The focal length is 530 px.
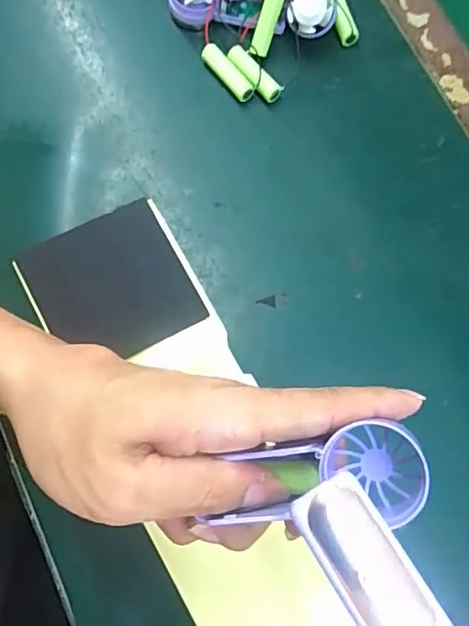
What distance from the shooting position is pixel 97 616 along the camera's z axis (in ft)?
1.056

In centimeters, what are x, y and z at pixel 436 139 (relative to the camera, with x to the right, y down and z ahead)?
(15.7, -13.5, 40.8)

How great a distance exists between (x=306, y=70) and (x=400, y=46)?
8.1 centimetres

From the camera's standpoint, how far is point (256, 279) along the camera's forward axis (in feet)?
1.247

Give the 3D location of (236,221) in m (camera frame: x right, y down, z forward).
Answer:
(0.002, -0.068, 0.393)

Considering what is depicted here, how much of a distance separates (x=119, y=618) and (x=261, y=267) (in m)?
0.244

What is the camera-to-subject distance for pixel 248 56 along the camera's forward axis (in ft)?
1.368

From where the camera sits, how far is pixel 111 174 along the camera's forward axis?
0.393 m

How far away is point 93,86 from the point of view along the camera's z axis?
0.420 m

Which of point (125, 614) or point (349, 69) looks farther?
point (349, 69)

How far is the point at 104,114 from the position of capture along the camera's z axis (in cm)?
41.2

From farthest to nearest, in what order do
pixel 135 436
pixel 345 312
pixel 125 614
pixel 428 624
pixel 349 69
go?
pixel 349 69
pixel 345 312
pixel 125 614
pixel 135 436
pixel 428 624

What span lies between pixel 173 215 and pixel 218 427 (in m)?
0.231

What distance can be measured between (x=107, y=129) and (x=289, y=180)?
0.146 meters

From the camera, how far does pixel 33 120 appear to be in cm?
41.0

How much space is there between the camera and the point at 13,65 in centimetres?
43.0

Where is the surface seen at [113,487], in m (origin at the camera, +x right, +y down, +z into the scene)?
(-0.044, 0.063, 0.191)

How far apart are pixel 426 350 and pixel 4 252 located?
0.304 meters

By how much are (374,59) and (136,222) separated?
0.782ft

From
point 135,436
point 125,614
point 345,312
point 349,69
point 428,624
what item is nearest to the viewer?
point 428,624

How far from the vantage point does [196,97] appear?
1.383 ft

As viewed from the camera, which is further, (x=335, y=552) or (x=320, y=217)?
(x=320, y=217)

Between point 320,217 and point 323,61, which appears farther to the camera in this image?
point 323,61
